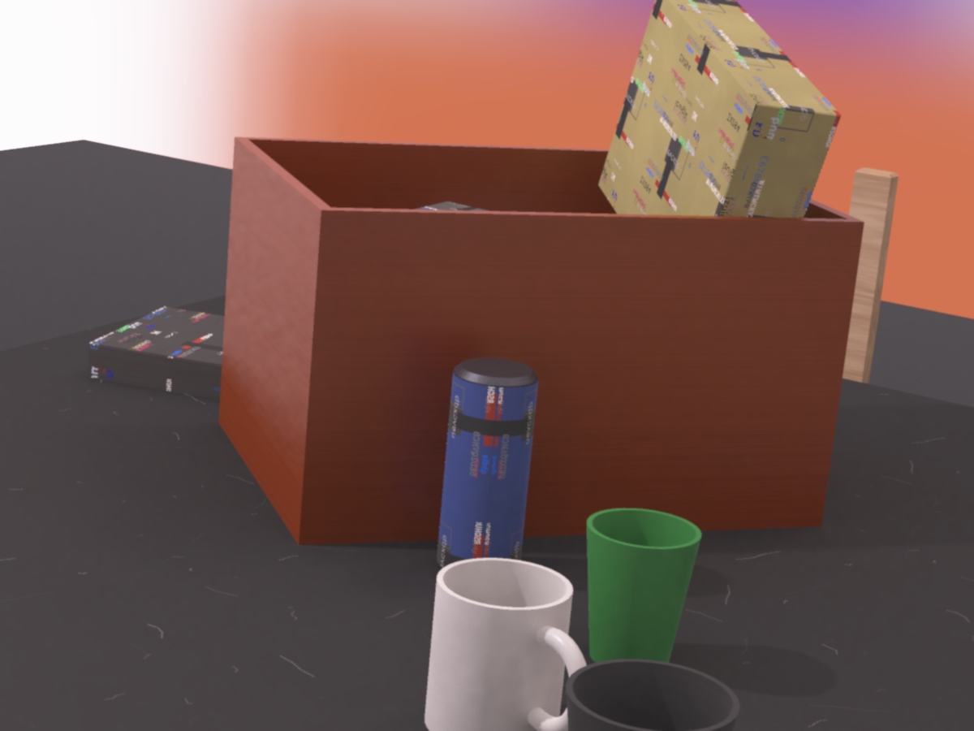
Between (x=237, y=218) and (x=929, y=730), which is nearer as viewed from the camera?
(x=929, y=730)

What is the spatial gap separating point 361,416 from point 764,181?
0.310 metres

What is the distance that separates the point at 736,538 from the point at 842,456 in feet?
0.787

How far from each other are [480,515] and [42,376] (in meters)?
0.513

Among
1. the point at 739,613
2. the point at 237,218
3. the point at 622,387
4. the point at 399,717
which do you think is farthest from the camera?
the point at 237,218

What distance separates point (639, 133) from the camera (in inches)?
57.33

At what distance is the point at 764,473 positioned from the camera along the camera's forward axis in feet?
4.529

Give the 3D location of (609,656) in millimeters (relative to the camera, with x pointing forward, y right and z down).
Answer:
(1132, 70, 166)

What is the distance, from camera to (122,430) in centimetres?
147.7

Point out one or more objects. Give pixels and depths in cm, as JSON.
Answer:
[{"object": "mug", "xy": [500, 647], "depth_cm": 100.4}, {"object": "cup", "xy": [637, 581], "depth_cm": 111.0}]

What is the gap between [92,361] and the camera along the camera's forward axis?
1599 millimetres

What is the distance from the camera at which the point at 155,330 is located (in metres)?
1.650

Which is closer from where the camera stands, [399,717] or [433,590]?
[399,717]

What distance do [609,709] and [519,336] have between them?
1.286ft

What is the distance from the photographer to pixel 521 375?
122.0cm

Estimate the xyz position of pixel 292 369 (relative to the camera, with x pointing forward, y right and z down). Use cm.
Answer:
(129.5, -12.7, 0.3)

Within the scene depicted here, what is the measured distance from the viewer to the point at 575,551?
1.316 metres

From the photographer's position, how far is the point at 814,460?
139.1cm
